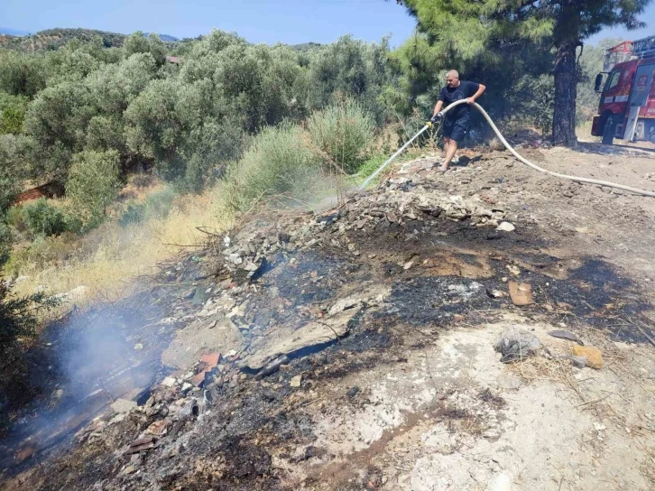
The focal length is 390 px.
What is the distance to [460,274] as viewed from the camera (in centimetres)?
381

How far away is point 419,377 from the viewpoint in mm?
2562

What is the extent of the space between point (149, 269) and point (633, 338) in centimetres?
530

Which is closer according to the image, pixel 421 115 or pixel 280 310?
pixel 280 310

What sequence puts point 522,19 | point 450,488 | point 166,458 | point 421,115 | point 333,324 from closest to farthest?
point 450,488, point 166,458, point 333,324, point 522,19, point 421,115

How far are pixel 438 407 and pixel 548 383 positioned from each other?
705mm

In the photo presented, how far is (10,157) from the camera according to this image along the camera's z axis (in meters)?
11.2

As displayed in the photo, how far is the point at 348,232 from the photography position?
16.1 ft

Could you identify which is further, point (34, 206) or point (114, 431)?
point (34, 206)

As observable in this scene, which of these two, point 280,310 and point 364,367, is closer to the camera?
point 364,367

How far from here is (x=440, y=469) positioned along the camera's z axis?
2008 millimetres

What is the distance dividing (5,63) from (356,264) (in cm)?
1920

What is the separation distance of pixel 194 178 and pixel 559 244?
8320 mm

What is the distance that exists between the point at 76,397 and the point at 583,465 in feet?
12.1

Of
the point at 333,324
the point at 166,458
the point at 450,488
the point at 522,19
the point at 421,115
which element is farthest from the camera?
the point at 421,115

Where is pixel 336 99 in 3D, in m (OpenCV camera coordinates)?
(0.23, -3.60, 9.73)

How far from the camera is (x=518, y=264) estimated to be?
3943 mm

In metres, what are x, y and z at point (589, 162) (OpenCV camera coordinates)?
(4.60, -1.45, 6.91)

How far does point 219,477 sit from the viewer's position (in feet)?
7.00

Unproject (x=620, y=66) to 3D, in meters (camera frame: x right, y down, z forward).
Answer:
(7.49, -4.58, 10.08)

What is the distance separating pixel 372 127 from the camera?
8.89 metres

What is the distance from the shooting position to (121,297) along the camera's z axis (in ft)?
15.6

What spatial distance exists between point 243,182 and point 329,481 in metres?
5.97
